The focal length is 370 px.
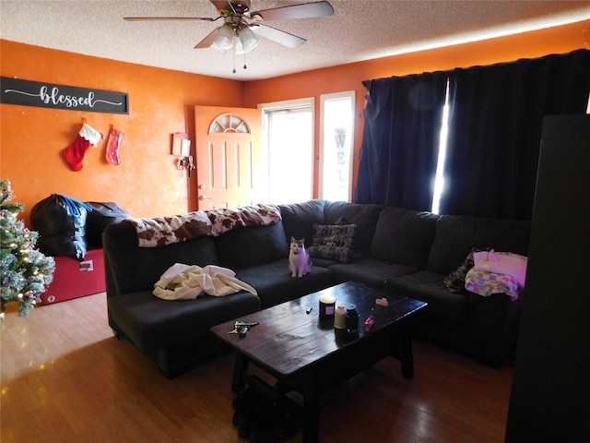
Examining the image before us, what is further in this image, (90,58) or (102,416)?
(90,58)

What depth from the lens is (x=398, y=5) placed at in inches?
96.6

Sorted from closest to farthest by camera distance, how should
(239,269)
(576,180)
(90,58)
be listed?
(576,180)
(239,269)
(90,58)

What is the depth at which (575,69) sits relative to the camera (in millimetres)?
2641

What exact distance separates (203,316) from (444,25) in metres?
2.76

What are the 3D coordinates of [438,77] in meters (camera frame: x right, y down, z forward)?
(1.29, -1.29, 3.35)

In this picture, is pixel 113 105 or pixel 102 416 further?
pixel 113 105

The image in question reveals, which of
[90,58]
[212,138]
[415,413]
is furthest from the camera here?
[212,138]

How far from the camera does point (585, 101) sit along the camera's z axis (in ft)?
8.70

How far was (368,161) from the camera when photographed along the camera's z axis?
156 inches

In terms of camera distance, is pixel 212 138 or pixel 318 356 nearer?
pixel 318 356

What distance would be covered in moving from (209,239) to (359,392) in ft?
5.48

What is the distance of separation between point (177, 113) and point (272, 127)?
132cm

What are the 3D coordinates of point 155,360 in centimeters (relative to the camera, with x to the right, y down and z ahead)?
(-91, 91, 243)

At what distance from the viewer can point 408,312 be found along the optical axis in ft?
7.30

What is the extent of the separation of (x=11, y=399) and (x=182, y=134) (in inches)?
132

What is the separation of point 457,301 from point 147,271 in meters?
2.21

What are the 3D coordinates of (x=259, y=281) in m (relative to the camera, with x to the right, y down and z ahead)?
(-0.28, 0.47, 2.89)

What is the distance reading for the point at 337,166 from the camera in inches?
178

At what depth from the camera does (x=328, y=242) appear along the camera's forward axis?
143 inches

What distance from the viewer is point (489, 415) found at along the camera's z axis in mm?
2039

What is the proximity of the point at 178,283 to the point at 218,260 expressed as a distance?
595 mm

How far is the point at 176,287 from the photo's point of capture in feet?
8.49
